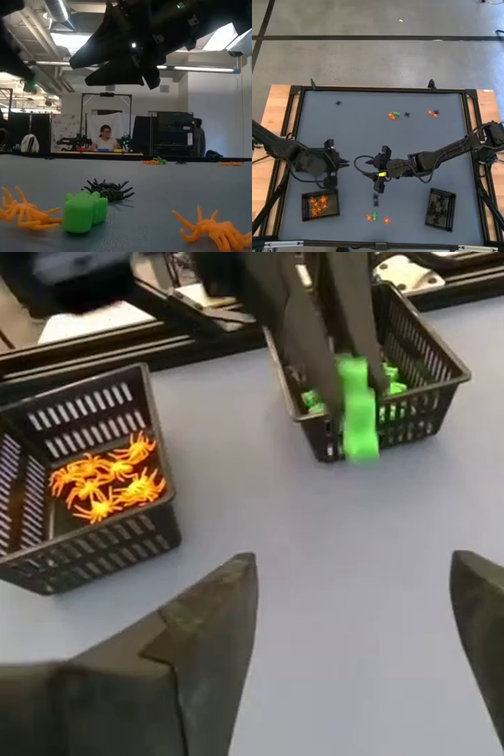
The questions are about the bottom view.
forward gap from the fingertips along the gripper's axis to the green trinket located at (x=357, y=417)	6 cm
